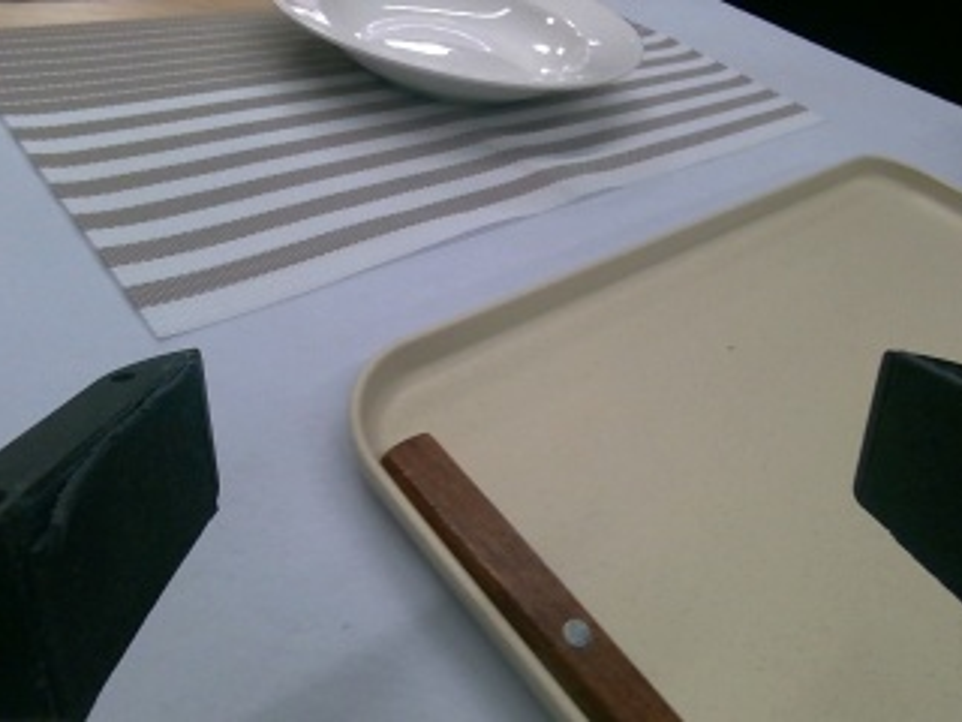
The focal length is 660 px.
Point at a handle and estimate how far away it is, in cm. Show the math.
Location: (506, 573)
Opposite edges: (503, 613), (550, 572)
Span in the image = sqrt((550 - 503)^2 + (613 - 572)^2) = 62 px
Actual span ≈ 1.4 cm
Distance from the camera = focal length * actual span / span in the image = 660 * 1.4 / 62 = 14.9 cm
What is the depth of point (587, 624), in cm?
14.0
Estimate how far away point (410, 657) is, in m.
0.142
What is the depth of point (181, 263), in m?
0.221
